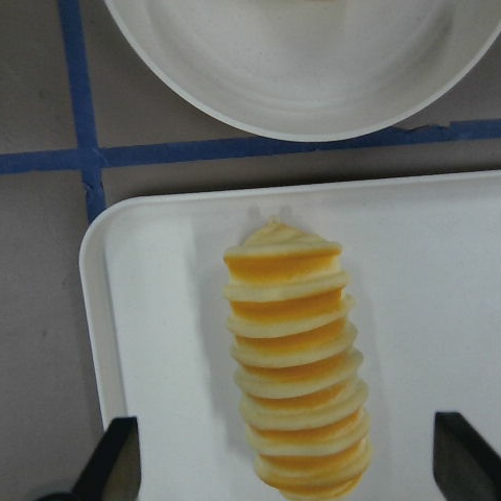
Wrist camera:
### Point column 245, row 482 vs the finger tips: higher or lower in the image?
lower

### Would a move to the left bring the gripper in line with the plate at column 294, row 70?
no

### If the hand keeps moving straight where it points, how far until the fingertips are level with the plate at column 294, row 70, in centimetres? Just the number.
9.2

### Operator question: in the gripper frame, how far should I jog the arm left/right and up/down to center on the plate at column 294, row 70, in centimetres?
right by 1.1, up by 14.0

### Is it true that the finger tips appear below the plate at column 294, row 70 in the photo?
yes

